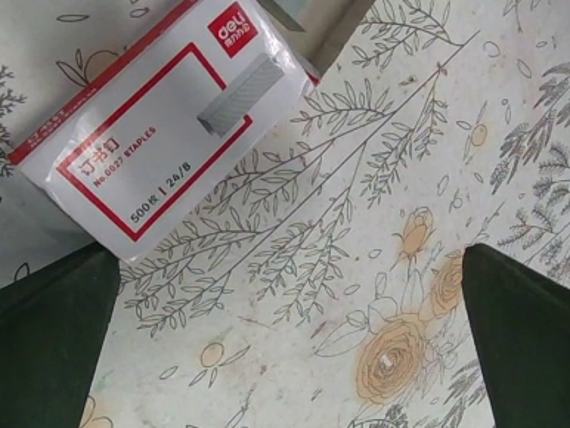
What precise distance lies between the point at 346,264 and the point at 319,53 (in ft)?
0.250

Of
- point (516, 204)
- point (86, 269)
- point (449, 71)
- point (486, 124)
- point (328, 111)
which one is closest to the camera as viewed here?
point (86, 269)

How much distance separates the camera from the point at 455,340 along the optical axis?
0.864 feet

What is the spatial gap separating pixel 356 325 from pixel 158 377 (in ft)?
0.259

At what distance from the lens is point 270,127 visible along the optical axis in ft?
0.506

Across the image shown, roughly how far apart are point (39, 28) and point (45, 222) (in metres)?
0.046

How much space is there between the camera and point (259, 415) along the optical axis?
0.675 feet

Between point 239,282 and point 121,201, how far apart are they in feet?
0.184

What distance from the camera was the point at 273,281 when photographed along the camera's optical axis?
189 mm

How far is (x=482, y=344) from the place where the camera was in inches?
5.35

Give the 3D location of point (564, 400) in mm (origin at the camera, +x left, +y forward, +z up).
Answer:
(-46, 94, -31)

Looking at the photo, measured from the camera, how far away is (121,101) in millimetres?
131

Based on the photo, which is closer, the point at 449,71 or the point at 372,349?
the point at 449,71

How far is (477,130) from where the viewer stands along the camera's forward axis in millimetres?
225

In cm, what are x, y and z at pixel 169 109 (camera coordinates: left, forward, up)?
(2.8, 13.7, 2.5)

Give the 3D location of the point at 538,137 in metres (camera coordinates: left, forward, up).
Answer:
(-0.113, 0.251, 0.034)

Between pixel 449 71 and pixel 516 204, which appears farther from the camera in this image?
pixel 516 204

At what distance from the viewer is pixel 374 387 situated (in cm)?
23.9

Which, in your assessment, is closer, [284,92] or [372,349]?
[284,92]

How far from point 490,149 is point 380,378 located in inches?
4.13

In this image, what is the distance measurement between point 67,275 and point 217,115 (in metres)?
0.052

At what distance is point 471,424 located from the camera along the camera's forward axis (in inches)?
11.73

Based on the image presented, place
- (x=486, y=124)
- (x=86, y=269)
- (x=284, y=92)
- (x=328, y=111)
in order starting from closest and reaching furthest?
(x=86, y=269), (x=284, y=92), (x=328, y=111), (x=486, y=124)
